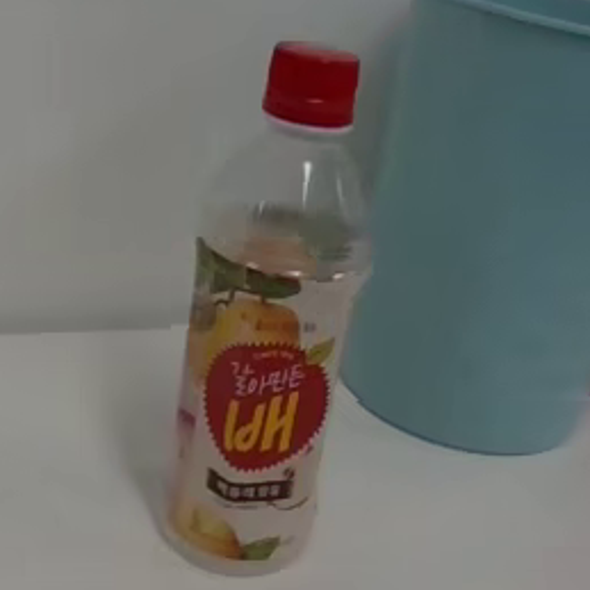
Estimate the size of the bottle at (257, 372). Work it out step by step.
Real size ≈ 20.9 cm
Edges: (218, 571), (322, 48)
Size in pixels = √((322 − 218)² + (571 − 48)²) = 533 px
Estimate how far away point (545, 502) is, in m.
0.469
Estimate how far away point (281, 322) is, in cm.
32.1
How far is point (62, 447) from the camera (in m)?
0.443
